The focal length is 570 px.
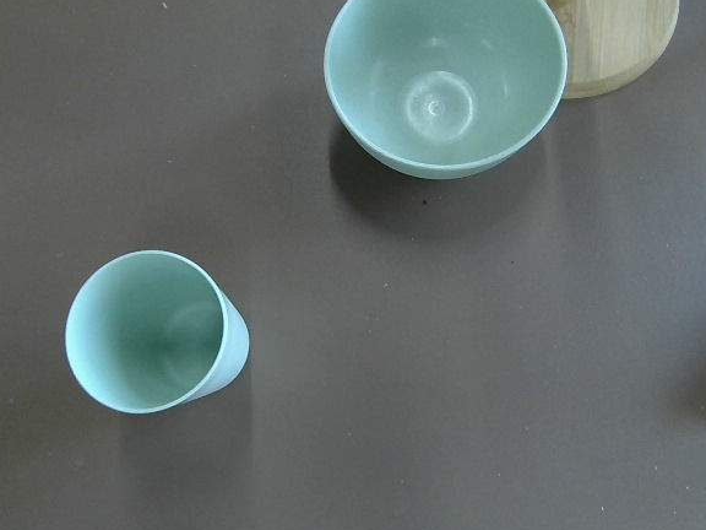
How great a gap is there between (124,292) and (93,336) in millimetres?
27

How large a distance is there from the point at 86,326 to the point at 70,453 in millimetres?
106

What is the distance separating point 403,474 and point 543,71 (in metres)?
0.242

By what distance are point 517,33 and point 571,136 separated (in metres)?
0.074

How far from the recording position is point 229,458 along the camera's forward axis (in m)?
0.330

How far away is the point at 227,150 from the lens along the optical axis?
0.376m

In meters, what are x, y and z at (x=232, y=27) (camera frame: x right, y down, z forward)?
(-0.084, -0.165, 0.398)

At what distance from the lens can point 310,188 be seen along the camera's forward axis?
36.5 centimetres

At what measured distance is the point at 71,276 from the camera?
364 millimetres

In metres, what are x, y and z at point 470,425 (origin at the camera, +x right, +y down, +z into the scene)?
(0.067, 0.092, 0.323)

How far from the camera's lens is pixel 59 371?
350mm

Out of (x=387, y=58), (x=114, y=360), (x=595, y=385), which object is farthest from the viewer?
(x=387, y=58)

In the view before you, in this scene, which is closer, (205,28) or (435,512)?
(435,512)

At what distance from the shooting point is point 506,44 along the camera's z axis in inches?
13.50

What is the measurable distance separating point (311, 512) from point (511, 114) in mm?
258

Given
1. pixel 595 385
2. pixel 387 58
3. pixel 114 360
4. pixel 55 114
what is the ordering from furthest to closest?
pixel 55 114, pixel 387 58, pixel 595 385, pixel 114 360

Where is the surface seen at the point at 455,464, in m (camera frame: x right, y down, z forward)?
(0.058, 0.113, 0.319)

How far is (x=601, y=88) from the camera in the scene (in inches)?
14.22

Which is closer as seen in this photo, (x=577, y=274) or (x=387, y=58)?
(x=577, y=274)

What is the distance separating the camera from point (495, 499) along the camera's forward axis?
31.3cm

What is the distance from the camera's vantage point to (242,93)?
1.264ft

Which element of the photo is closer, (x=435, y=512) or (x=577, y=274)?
(x=435, y=512)

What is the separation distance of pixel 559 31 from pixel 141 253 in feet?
0.831
